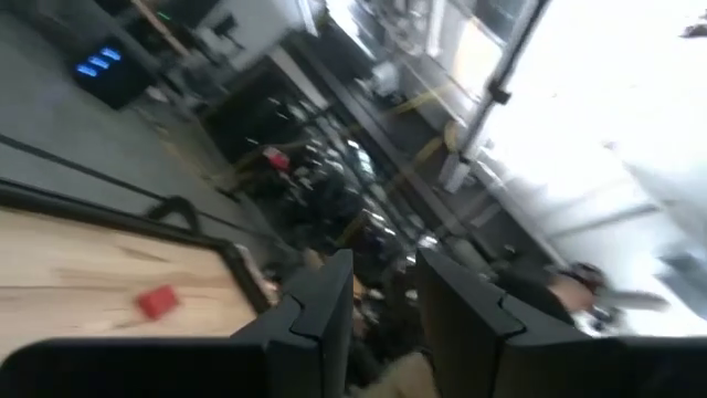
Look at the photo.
Which is nearer to us in this shot, the spot at (687,148) or the spot at (561,156)?
(A) the spot at (561,156)
(B) the spot at (687,148)
B
Which sits further from the lens, the spot at (281,64) or the spot at (629,144)?
(A) the spot at (281,64)
(B) the spot at (629,144)
A
So which is further, the spot at (261,191) or the spot at (561,182)?
(A) the spot at (261,191)
(B) the spot at (561,182)
A
How far is the spot at (687,148) located from the spot at (519,65)?
(A) 2.29 m
(B) 1.11 m
B
what depth is the spot at (519,65) at
(A) 4.91 m
(B) 2.33 m
(C) 0.52 m
(D) 1.10 m
B
Could you tell me how far apart the spot at (281,64) and the spot at (561,156) really are?
(A) 6.10 m
(B) 2.32 m
(C) 3.76 m
C
what is distance between the spot at (261,191) and the spot at (561,182)
(A) 1.18 m
(B) 6.04 m
(C) 2.03 m
(D) 3.50 m
D
